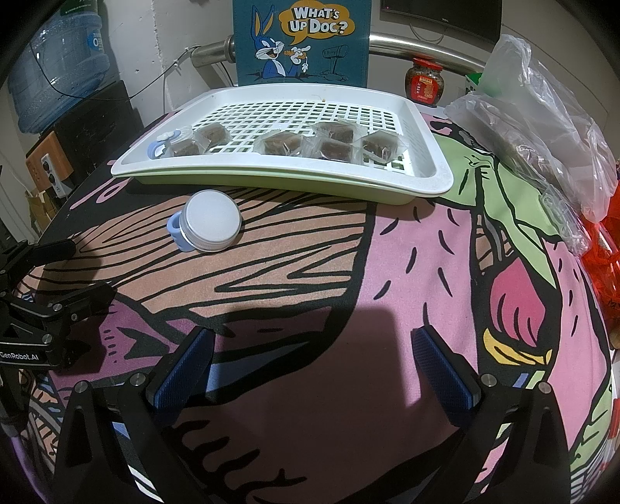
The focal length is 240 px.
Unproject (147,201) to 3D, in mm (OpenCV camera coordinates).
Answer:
(-157, -56, 183)

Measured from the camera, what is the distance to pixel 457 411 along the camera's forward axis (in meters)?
0.057

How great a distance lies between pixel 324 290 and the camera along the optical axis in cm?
12.9

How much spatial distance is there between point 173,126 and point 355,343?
32.0 centimetres

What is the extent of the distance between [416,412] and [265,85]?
1.376ft

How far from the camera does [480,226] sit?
157 mm

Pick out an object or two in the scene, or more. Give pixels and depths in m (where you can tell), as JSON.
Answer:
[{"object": "water bottle", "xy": [58, 66]}, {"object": "white slotted tray", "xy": [433, 178], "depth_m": 0.136}, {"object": "blue cartoon-rabbit box", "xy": [302, 42]}, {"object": "jar", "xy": [424, 80], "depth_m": 0.329}, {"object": "clear plastic bag", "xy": [543, 128]}, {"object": "white round lid", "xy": [211, 221], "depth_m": 0.133}]

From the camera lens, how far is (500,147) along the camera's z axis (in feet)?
0.734

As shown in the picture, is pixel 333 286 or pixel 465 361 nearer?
pixel 465 361

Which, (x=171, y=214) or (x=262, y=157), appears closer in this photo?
(x=262, y=157)

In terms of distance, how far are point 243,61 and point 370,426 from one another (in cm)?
55.9

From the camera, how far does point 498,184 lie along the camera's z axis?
0.649 ft

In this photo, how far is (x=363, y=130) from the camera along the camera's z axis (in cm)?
18.9

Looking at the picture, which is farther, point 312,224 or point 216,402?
point 312,224

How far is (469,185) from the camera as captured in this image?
0.191 metres

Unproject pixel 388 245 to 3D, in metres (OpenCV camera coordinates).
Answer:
(0.049, -0.009, 0.147)

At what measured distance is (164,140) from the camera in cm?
19.0

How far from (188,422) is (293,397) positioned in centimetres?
5.4
